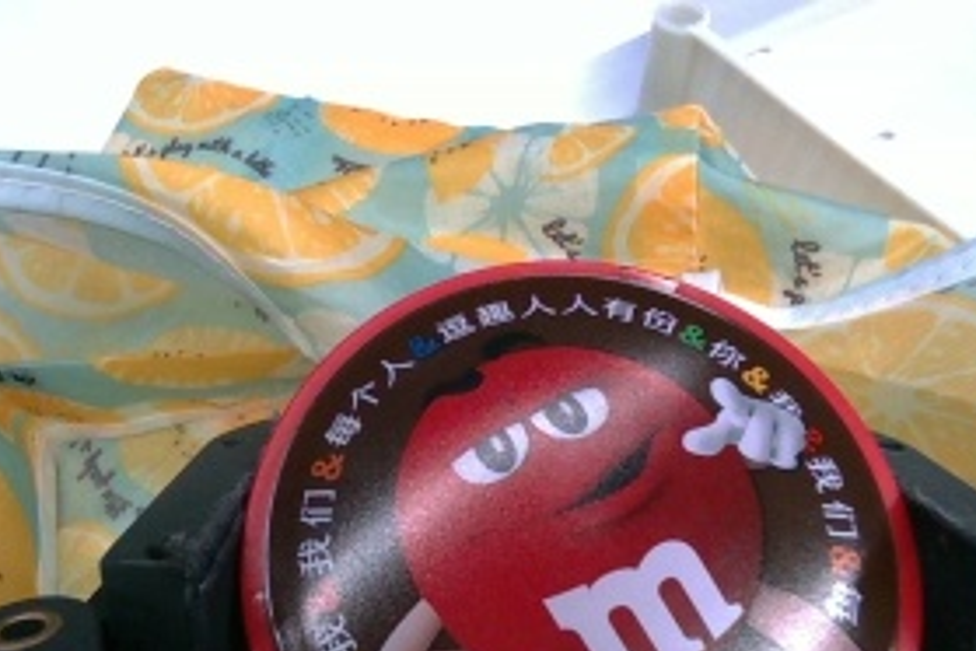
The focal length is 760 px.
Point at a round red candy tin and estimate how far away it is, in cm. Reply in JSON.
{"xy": [582, 586], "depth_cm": 7.3}
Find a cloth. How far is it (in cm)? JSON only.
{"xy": [33, 313], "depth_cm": 17.5}
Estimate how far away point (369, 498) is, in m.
0.076
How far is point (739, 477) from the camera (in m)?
0.079
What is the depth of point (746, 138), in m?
0.213
